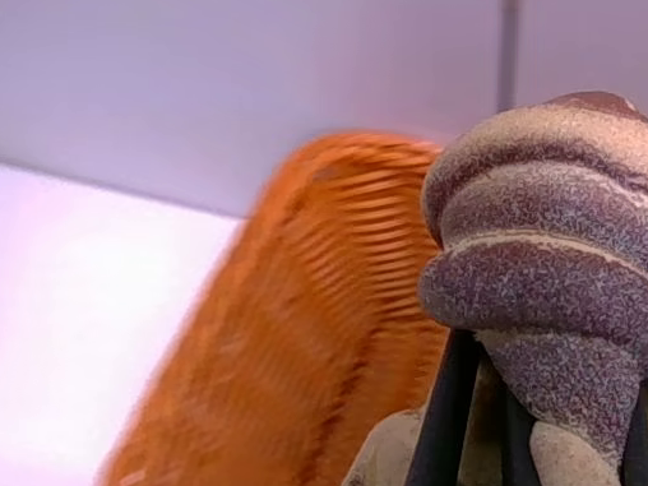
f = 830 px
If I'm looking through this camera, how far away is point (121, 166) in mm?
431 mm
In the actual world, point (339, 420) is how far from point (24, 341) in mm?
160 mm
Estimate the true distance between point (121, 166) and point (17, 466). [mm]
147 mm
